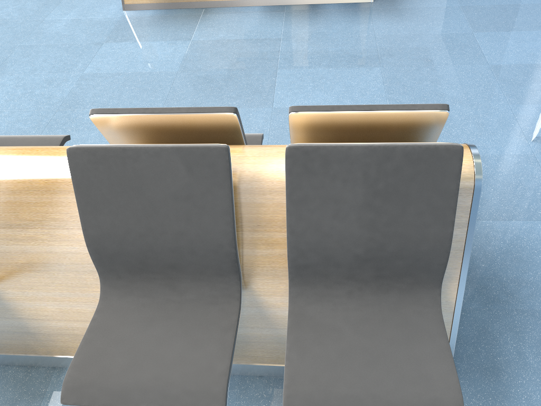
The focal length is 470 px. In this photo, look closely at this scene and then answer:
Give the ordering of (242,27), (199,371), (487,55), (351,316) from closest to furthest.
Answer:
(199,371)
(351,316)
(487,55)
(242,27)

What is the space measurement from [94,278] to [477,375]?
4.72ft

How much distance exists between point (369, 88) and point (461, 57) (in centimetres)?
78

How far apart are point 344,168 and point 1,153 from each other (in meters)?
1.13

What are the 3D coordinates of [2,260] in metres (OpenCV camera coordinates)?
(-0.95, 0.21, 1.66)

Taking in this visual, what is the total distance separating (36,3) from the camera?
460cm

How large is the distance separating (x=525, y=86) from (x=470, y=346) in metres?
2.00

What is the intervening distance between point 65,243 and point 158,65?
228 cm

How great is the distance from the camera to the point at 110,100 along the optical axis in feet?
10.6

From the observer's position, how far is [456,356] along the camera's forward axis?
1.79m

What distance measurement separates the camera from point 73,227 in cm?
158

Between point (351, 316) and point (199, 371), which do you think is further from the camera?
point (351, 316)

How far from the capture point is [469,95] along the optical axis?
118 inches

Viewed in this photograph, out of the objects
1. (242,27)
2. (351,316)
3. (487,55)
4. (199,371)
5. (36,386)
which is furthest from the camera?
(242,27)

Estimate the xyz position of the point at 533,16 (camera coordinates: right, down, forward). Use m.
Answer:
(2.09, -1.48, 3.72)

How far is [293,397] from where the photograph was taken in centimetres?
131

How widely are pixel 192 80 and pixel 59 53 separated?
1.28m

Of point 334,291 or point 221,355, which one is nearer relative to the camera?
point 221,355

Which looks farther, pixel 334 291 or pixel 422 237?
pixel 334 291

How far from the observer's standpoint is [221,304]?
1566 millimetres

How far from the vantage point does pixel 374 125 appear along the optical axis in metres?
1.50

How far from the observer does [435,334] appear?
1436mm

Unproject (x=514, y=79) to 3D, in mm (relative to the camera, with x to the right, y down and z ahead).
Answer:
(1619, -818, 3105)
